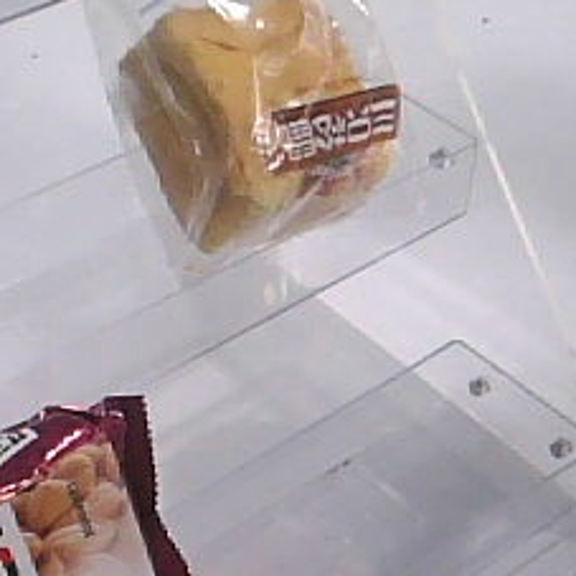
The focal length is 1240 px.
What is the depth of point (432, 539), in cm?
48.5
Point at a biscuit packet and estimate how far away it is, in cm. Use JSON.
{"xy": [34, 564], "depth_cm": 35.4}
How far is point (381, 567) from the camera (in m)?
0.476
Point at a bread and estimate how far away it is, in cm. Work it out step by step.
Pixel: (209, 77)
Opposite edges: (205, 9), (304, 226)
Size in pixels = √((304 − 205)² + (226 − 9)²) = 239 px
True size ≈ 7.5 cm
Distance from the camera = focal length × true size ÷ size in pixels = 1240 × 7.5 ÷ 239 = 38.9 cm
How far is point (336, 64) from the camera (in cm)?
40.7
